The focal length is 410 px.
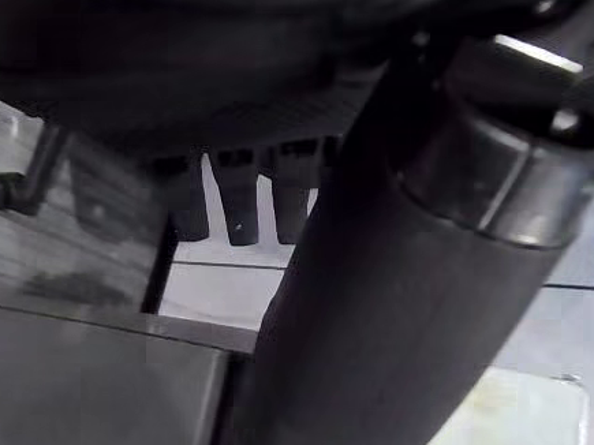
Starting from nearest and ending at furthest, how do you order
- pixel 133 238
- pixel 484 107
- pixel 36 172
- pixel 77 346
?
pixel 484 107
pixel 77 346
pixel 36 172
pixel 133 238

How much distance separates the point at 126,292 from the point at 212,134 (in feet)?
3.150

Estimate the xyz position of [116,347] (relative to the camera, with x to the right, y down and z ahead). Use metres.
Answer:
(-0.123, 0.085, 0.270)

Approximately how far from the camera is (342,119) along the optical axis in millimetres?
68

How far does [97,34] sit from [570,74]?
2.05 inches

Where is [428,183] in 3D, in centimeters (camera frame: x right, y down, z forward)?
(1.3, -0.4, 4.4)

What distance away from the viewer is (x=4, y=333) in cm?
32.0

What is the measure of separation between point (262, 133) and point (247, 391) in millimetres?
42

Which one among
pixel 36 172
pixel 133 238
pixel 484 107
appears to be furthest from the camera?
pixel 133 238

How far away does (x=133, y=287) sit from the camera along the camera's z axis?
951 millimetres

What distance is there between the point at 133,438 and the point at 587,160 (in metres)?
0.267

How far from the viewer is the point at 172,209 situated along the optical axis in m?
0.130

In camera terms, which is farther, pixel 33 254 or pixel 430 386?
pixel 33 254

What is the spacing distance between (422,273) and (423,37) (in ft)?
0.087

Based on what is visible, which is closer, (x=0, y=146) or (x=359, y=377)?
(x=359, y=377)

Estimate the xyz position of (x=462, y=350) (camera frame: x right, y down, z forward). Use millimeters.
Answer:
(20, 15, 50)

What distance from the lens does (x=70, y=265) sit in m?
0.812

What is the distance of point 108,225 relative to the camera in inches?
35.04

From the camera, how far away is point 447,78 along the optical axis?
4.5cm

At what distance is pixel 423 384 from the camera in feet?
0.169

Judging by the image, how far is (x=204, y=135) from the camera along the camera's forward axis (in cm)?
7.1

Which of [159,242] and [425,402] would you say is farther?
[159,242]

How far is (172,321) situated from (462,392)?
23.8cm
